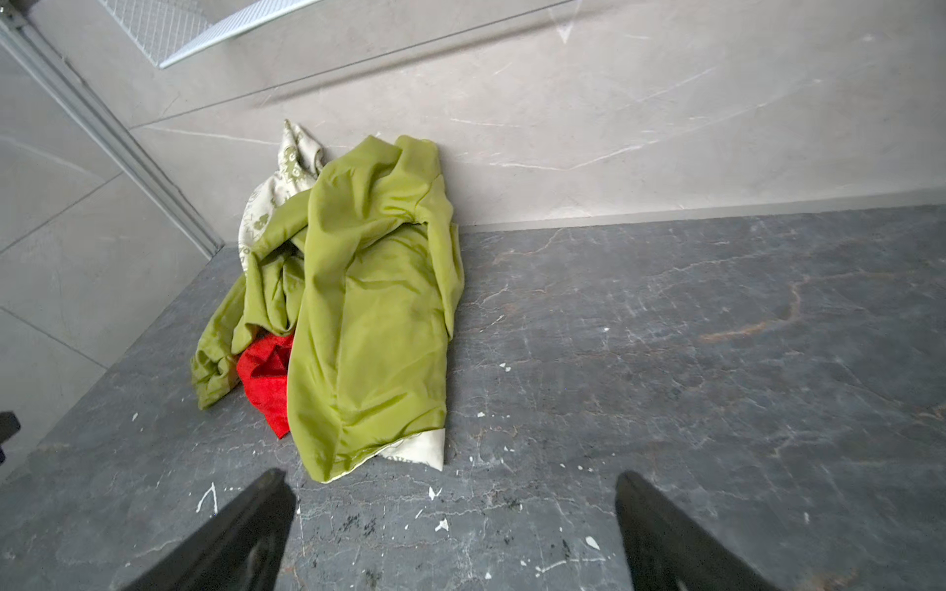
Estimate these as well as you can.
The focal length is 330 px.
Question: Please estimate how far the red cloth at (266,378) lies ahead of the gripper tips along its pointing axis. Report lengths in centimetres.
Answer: approximately 20.8cm

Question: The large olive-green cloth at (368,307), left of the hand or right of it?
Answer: left

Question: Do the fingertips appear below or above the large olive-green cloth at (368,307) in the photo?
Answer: below

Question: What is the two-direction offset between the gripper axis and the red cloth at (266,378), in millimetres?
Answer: 188mm to the left, 138mm down

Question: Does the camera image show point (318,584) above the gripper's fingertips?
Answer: no

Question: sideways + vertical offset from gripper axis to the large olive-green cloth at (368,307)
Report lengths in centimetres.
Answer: 7.9cm to the left, 6.7cm down

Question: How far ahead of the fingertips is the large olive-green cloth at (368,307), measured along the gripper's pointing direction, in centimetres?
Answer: approximately 22.1cm

